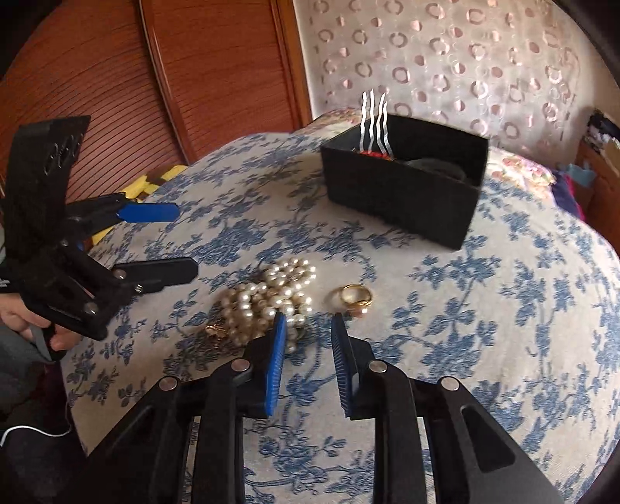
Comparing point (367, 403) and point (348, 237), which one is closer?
point (367, 403)

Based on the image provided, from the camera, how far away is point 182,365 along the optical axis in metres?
0.131

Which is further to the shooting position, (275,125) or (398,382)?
(275,125)

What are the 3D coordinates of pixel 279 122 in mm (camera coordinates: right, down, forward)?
(-155, -750, 1127)

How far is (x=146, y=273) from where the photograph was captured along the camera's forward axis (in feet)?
0.357

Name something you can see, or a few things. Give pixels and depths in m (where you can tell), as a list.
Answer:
- gold ring [356,296]
- silver hair comb [372,120]: 0.213 m
- wooden wardrobe [116,78]
- black open box [403,182]: 0.149 m

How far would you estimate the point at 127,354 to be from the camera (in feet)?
0.454

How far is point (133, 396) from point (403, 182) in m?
0.245

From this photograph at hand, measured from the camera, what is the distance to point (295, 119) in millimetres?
1212

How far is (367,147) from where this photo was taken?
0.717 feet

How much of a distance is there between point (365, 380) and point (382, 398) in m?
0.011

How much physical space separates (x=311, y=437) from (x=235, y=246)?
0.156m

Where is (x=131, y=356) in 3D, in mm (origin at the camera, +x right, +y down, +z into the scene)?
(-138, 74, 137)

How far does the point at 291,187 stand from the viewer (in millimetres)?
247

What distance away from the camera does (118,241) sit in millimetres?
251

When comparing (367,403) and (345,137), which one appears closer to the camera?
(367,403)

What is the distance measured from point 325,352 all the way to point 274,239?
0.104 m

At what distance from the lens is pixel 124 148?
578mm
